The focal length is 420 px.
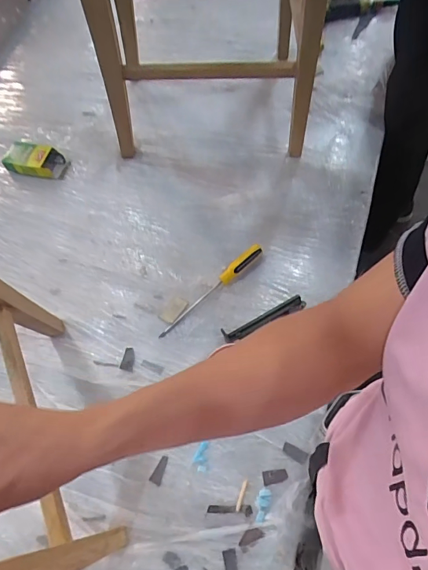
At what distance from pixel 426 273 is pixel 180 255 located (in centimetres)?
71.6

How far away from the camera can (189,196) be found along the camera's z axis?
1.008 meters

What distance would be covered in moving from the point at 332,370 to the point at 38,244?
838mm

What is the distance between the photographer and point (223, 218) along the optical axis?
0.992 meters

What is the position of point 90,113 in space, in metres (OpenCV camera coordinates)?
(-0.342, -0.477, 1.163)

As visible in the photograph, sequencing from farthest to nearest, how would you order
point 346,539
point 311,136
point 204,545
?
1. point 311,136
2. point 204,545
3. point 346,539

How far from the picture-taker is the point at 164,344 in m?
0.859

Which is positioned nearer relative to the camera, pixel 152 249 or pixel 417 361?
pixel 417 361

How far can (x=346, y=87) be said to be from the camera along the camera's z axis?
1.185 metres

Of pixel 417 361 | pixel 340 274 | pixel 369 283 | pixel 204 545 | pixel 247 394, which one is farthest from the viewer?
pixel 340 274

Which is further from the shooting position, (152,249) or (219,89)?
(219,89)

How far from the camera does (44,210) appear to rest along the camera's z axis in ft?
3.403

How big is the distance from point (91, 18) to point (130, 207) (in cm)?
39.1

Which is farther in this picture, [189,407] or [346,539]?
[346,539]

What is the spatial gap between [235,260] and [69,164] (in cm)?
53.0

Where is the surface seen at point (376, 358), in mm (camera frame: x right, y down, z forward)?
(138, 63, 355)

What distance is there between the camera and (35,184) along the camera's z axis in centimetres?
107.6

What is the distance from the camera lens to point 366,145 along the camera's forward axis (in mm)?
1087

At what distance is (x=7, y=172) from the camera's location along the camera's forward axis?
1089mm

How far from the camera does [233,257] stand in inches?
37.03

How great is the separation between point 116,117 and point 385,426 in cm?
88.3

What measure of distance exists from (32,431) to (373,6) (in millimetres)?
1592

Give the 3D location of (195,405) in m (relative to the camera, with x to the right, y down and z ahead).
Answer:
(-0.013, 0.087, 0.299)
